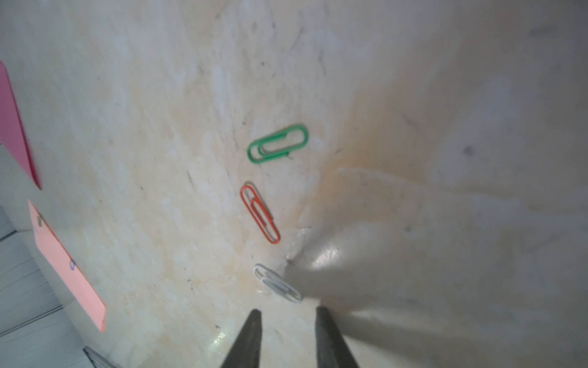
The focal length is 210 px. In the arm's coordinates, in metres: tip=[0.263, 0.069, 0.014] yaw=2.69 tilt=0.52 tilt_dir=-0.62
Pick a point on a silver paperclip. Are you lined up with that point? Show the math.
Silver paperclip: pixel (264, 274)
Going straight down, the gripper lands at: (296, 305)
Offset right in the image ≈ -0.018 m
Offset up in the image ≈ 0.010 m
Image right, in the arm's axes = (cos(yaw), sin(yaw)) = (cos(2.69), sin(2.69)) = (-0.900, 0.436)
Image up, in the arm's axes = (-sin(yaw), cos(yaw)) = (-0.436, -0.900)
Move = offset right · image right + offset up · image up = -0.018 · (-0.900, 0.436) + 0.010 · (-0.436, -0.900) = (0.012, -0.017) m
Target = tip + move = (0.263, 0.069) + (0.012, -0.017) = (0.275, 0.052) m
Distance to move = √(0.012² + (-0.017)²) = 0.021 m
Lined up (within 0.02 m)? 0.021 ≥ 0.02, so no
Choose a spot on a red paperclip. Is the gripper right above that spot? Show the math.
Red paperclip: pixel (256, 201)
Going straight down, the gripper lands at: (296, 305)
Offset right in the image ≈ -0.020 m
Offset up in the image ≈ 0.047 m
Image right, in the arm's axes = (cos(yaw), sin(yaw)) = (cos(2.69), sin(2.69)) = (-0.900, 0.436)
Image up, in the arm's axes = (-sin(yaw), cos(yaw)) = (-0.436, -0.900)
Move = offset right · image right + offset up · image up = -0.020 · (-0.900, 0.436) + 0.047 · (-0.436, -0.900) = (-0.002, -0.051) m
Target = tip + move = (0.263, 0.069) + (-0.002, -0.051) = (0.261, 0.018) m
Distance to move = √((-0.002)² + (-0.051)²) = 0.051 m
Lined up (within 0.02 m)? 0.051 ≥ 0.02, so no
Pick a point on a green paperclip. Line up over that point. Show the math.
Green paperclip: pixel (268, 155)
Going straight down, the gripper lands at: (296, 305)
Offset right in the image ≈ -0.012 m
Offset up in the image ≈ 0.066 m
Image right, in the arm's axes = (cos(yaw), sin(yaw)) = (cos(2.69), sin(2.69)) = (-0.900, 0.436)
Image up, in the arm's axes = (-sin(yaw), cos(yaw)) = (-0.436, -0.900)
Move = offset right · image right + offset up · image up = -0.012 · (-0.900, 0.436) + 0.066 · (-0.436, -0.900) = (-0.018, -0.065) m
Target = tip + move = (0.263, 0.069) + (-0.018, -0.065) = (0.245, 0.004) m
Distance to move = √((-0.018)² + (-0.065)²) = 0.067 m
Lined up already (within 0.02 m)? 0.067 ≥ 0.02, so no
